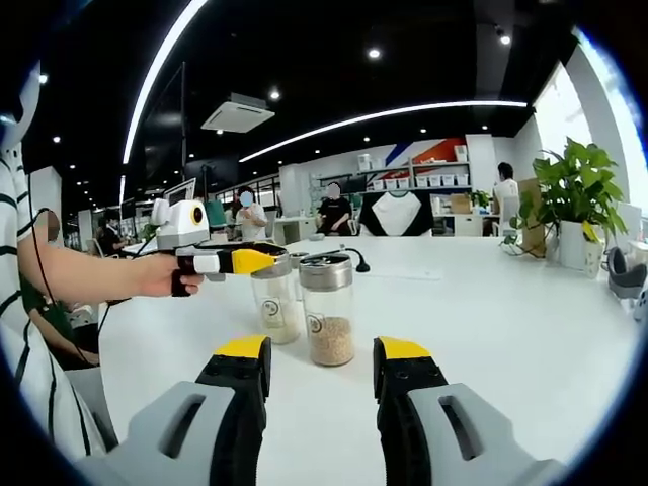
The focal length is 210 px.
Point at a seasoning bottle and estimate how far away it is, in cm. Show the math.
Location: (325, 273)
Edges: (305, 310), (352, 309)
Size in pixels = sqrt((352 - 305)^2 + (310 - 309)^2) = 47 px
Physical size ≈ 4.7 cm
Distance from the camera = focal length * physical size / size in pixels = 210 * 4.7 / 47 = 21.0 cm
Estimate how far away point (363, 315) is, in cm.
32.5
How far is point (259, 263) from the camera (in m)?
0.231
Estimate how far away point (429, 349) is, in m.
0.210
